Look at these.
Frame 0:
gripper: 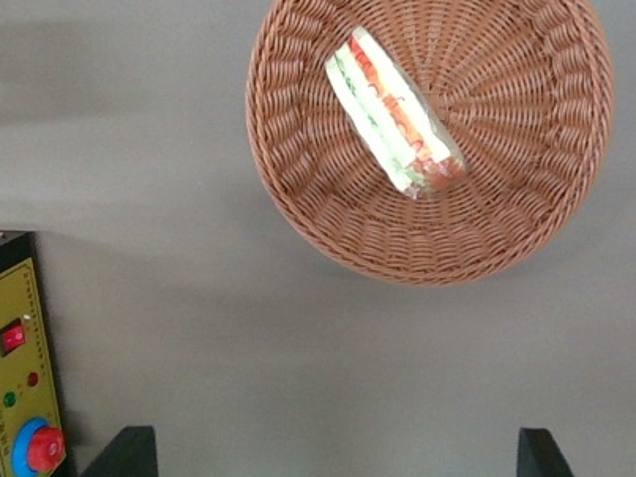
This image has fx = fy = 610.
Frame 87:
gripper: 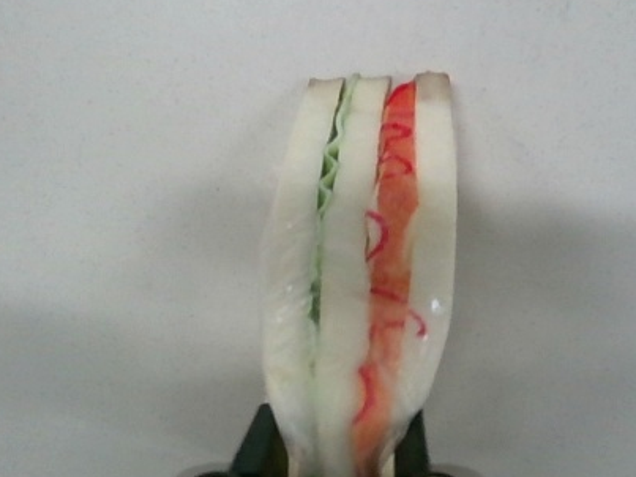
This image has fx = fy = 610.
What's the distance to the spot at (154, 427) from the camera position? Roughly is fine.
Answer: Around 9 inches.
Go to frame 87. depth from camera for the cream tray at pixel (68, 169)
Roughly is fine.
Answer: Around 9 inches.
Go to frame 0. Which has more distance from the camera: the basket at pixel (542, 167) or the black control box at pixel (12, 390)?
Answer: The black control box.
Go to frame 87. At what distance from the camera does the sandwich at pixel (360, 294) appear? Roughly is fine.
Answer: Around 6 inches.
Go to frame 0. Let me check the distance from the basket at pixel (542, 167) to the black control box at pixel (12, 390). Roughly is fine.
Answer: Around 21 inches.
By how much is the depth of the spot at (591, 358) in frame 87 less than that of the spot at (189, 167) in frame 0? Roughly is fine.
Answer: 15 inches.
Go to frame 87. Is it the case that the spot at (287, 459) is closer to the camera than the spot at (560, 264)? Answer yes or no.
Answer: Yes.
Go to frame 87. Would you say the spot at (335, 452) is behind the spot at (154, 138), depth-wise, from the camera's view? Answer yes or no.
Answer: No.
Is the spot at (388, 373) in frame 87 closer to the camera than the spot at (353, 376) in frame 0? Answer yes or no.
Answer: Yes.
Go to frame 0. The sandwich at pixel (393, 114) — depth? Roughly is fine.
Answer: Around 18 inches.
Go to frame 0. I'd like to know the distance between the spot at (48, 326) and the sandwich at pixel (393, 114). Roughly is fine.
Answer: Around 17 inches.
